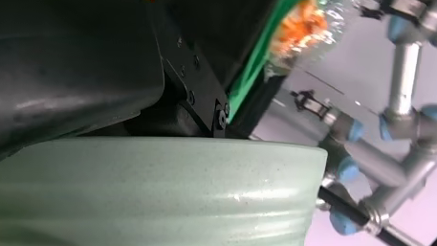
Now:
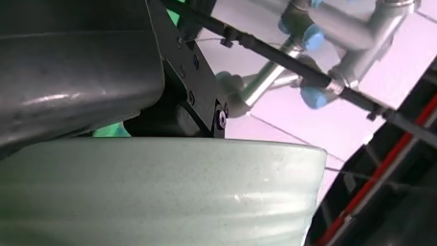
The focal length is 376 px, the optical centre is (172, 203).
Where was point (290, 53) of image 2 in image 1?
[324, 179]
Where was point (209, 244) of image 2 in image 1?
moved
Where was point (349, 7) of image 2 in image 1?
[384, 146]
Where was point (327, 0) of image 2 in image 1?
[364, 137]
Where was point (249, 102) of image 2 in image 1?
hidden
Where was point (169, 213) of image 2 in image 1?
moved
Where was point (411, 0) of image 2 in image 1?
out of view
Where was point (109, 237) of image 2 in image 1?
moved
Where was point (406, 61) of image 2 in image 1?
out of view
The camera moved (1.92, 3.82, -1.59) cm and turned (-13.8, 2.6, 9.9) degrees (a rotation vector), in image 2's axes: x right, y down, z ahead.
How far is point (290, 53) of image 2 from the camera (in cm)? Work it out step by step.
In image 1: (324, 179)
Lens distortion: small
Without the rotation = (324, 179) rotated by (13.8, -2.6, -9.9) degrees = (298, 61)
Shift in x = 298 - 290 = 8 px, too small to triangulate
Estimated depth ≈ 126.8 cm
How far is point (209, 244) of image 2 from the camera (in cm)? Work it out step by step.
In image 1: it moved, so can't triangulate
Estimated depth ≈ 10.2 cm
